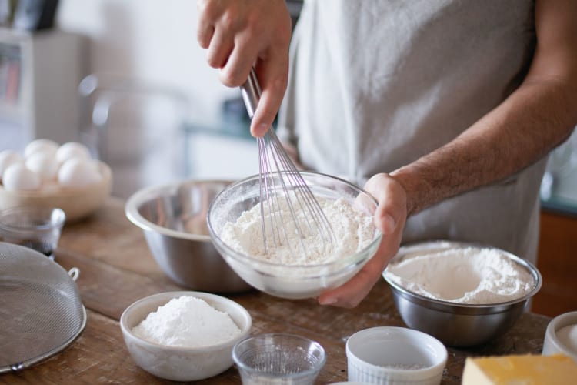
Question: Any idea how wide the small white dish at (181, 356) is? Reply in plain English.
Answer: Around 12.4 centimetres, I'd say.

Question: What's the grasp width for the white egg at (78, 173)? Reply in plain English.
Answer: 4.0 centimetres, roughly.

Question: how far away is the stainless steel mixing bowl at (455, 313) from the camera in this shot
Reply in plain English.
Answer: Roughly 106.1 centimetres from the viewpoint.

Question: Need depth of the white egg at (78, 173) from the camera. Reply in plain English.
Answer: Looks like 142.0 centimetres.

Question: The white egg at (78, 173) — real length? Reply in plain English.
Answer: That's around 5.8 centimetres.

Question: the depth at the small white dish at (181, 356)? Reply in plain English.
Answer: Approximately 99.2 centimetres.

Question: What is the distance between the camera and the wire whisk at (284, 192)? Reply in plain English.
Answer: 105.9 centimetres, roughly.

